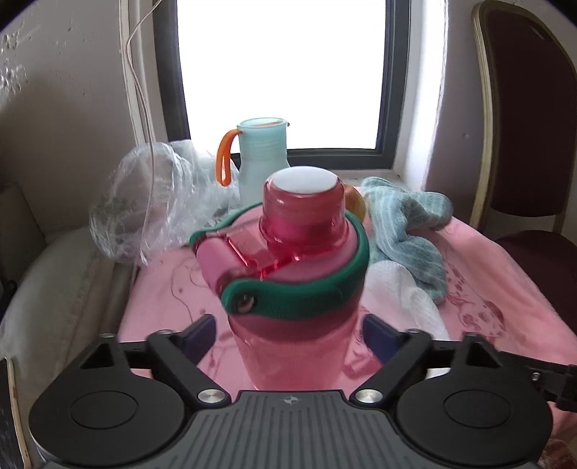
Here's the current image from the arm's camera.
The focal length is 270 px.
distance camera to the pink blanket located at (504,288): 29cm
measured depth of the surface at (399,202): 31cm
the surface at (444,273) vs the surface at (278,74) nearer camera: The surface at (444,273)
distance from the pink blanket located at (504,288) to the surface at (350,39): 52cm
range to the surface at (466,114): 36cm
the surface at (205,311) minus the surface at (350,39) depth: -11cm
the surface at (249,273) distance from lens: 9cm
